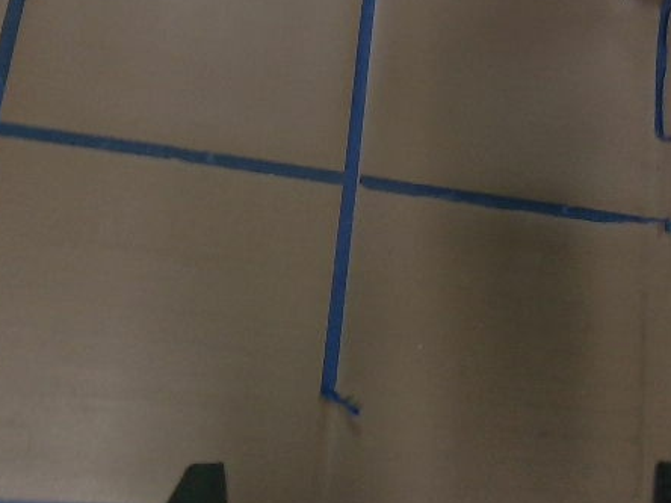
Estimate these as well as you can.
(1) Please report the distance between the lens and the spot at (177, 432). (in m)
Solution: 0.461 metres
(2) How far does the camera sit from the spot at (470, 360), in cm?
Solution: 49.4 centimetres
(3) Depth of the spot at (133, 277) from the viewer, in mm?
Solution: 470 millimetres
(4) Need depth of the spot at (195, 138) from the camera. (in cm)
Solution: 48.8 centimetres
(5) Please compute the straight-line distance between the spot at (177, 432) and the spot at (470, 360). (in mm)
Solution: 202 millimetres
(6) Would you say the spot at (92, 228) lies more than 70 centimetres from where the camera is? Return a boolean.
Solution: false
